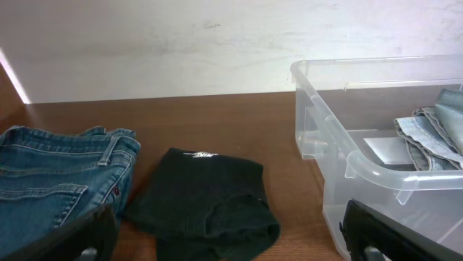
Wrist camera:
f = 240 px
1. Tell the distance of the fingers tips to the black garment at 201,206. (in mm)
187 millimeters
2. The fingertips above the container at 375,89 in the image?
no
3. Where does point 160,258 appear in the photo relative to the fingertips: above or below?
below
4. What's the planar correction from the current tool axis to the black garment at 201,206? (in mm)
35 millimeters to the left, then 125 millimeters down
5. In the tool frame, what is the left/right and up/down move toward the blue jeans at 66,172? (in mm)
233 millimeters to the left, then 125 millimeters down
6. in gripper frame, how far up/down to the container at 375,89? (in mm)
40 millimeters down
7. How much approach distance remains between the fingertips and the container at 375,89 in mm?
321 millimeters
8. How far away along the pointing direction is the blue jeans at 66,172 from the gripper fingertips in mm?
197 millimeters
